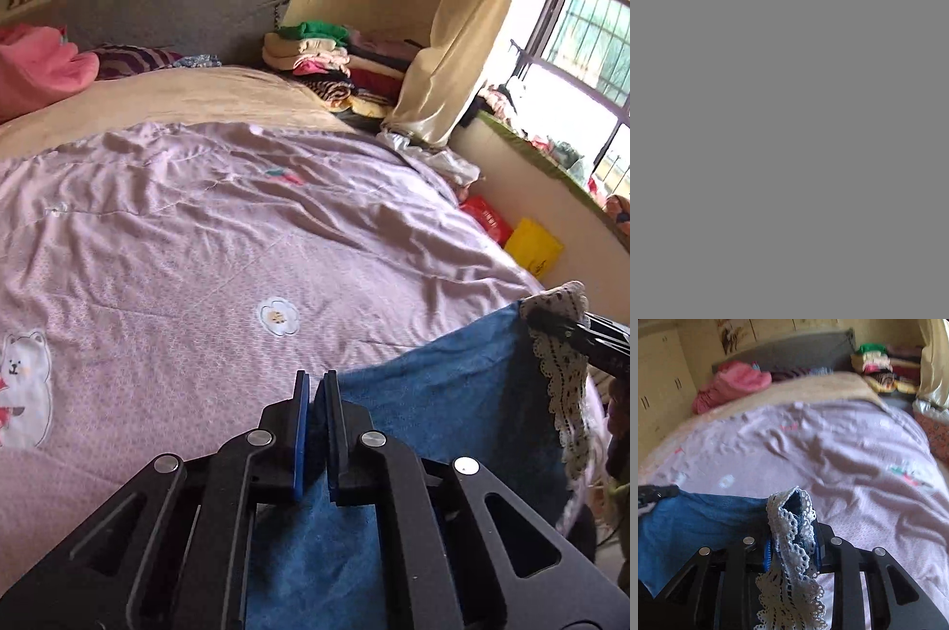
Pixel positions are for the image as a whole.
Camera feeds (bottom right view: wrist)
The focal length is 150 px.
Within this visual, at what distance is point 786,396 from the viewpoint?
2.528ft

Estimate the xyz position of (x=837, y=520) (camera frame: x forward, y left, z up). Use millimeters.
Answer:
(174, -56, -58)

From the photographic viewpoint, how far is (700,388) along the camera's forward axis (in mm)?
1303

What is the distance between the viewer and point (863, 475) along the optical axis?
0.653ft

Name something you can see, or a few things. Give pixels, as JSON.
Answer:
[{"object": "lace hem", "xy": [791, 558]}, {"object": "denim", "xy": [698, 522]}]

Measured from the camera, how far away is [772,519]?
8.9cm

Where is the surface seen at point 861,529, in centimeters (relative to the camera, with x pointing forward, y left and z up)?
(16.1, -8.5, -6.9)

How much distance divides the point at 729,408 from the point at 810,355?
4.280 feet

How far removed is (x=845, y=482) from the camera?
0.206 metres

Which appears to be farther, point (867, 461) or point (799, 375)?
point (799, 375)

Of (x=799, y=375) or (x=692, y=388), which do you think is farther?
(x=692, y=388)

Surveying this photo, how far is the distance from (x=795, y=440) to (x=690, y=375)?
3.243 metres

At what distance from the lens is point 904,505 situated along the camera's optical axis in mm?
154

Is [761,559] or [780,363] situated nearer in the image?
[761,559]

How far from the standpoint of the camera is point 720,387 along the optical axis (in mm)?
1061

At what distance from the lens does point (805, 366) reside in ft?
4.918

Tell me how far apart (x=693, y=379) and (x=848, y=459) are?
131.28 inches

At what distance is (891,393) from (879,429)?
1.139 m
